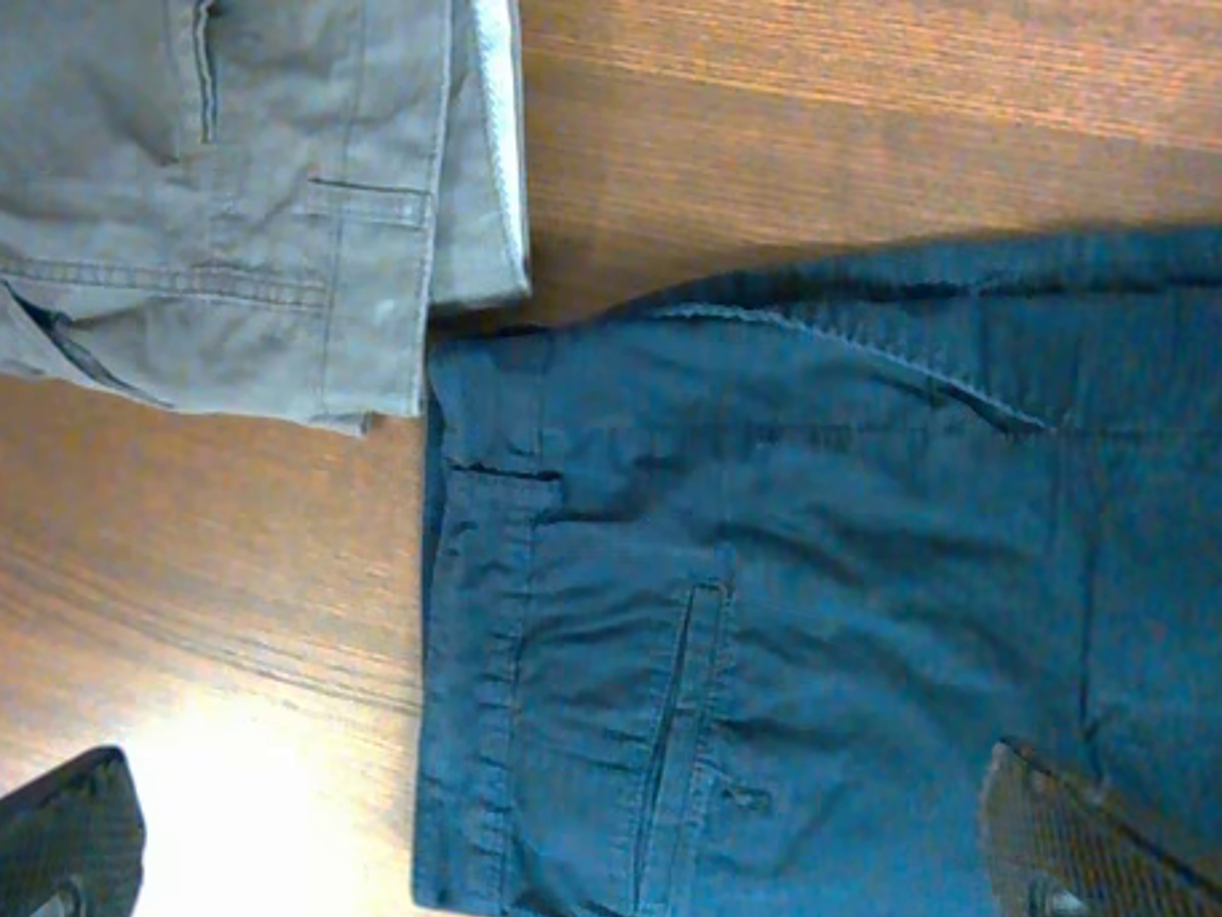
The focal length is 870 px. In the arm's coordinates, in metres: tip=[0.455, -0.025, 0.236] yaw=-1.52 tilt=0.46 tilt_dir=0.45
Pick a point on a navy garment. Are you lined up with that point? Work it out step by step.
Navy garment: at (881, 509)
Spot straight below the gripper: (680, 553)
Error right in the picture ~ 0.072 m
Error up in the picture ~ 0.017 m
Picture right, in the arm's axes = (cos(yaw), sin(yaw)) = (cos(-1.52), sin(-1.52)) = (0.051, -0.999)
Picture up, in the arm's axes = (-sin(yaw), cos(yaw)) = (0.999, 0.051)
Move = error right * picture right + error up * picture up = 0.072 * (0.051, -0.999) + 0.017 * (0.999, 0.051) = (0.021, -0.071) m
New position = tip + move = (0.455, -0.025) + (0.021, -0.071) = (0.476, -0.096) m
Length of the move = sqrt(0.021**2 + (-0.071)**2) = 0.074 m
Lined up (within 0.02 m)? 0.074 >= 0.02, so no
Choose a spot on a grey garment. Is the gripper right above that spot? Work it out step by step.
Grey garment: at (199, 183)
Spot straight below the gripper: (680, 553)
Error right in the picture ~ -0.178 m
Error up in the picture ~ 0.136 m
Picture right, in the arm's axes = (cos(yaw), sin(yaw)) = (cos(-1.52), sin(-1.52)) = (0.051, -0.999)
Picture up, in the arm's axes = (-sin(yaw), cos(yaw)) = (0.999, 0.051)
Move = error right * picture right + error up * picture up = -0.178 * (0.051, -0.999) + 0.136 * (0.999, 0.051) = (0.127, 0.185) m
New position = tip + move = (0.455, -0.025) + (0.127, 0.185) = (0.582, 0.160) m
Length of the move = sqrt(0.127**2 + 0.185**2) = 0.224 m
Lined up (within 0.02 m)? 0.224 >= 0.02, so no
